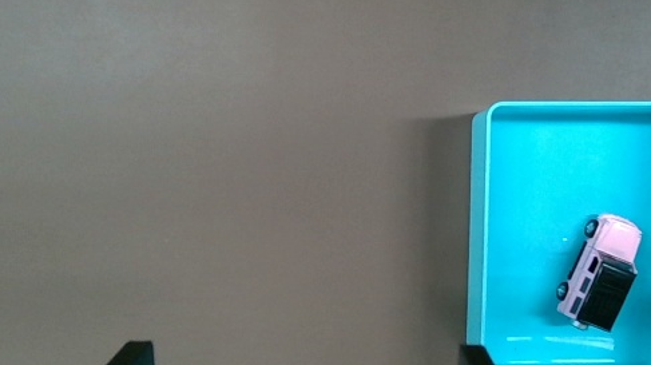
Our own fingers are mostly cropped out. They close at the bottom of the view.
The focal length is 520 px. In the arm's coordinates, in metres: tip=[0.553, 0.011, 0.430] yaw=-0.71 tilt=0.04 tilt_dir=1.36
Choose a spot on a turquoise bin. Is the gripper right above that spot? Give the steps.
Turquoise bin: pixel (480, 233)
Spot straight below the gripper: (339, 195)
Gap right in the image ≈ 0.130 m
Gap up in the image ≈ -0.027 m
Image right, in the arm's axes = (cos(yaw), sin(yaw)) = (cos(-0.71), sin(-0.71)) = (0.758, -0.652)
Image up, in the arm's axes = (-sin(yaw), cos(yaw)) = (0.652, 0.758)
Move = gap right · image right + gap up · image up = 0.130 · (0.758, -0.652) + (-0.027) · (0.652, 0.758) = (0.081, -0.105) m
Goal = tip + move = (0.553, 0.011) + (0.081, -0.105) = (0.634, -0.094) m
Distance to move = √(0.081² + (-0.105)²) = 0.133 m
Lined up (within 0.02 m)? 0.133 ≥ 0.02, so no
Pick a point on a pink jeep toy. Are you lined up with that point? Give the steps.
Pink jeep toy: pixel (600, 273)
Spot straight below the gripper: (339, 195)
Gap right in the image ≈ 0.263 m
Gap up in the image ≈ -0.079 m
Image right, in the arm's axes = (cos(yaw), sin(yaw)) = (cos(-0.71), sin(-0.71)) = (0.758, -0.652)
Image up, in the arm's axes = (-sin(yaw), cos(yaw)) = (0.652, 0.758)
Move = gap right · image right + gap up · image up = 0.263 · (0.758, -0.652) + (-0.079) · (0.652, 0.758) = (0.148, -0.231) m
Goal = tip + move = (0.553, 0.011) + (0.148, -0.231) = (0.701, -0.220) m
Distance to move = √(0.148² + (-0.231)²) = 0.274 m
Lined up (within 0.02 m)? 0.274 ≥ 0.02, so no
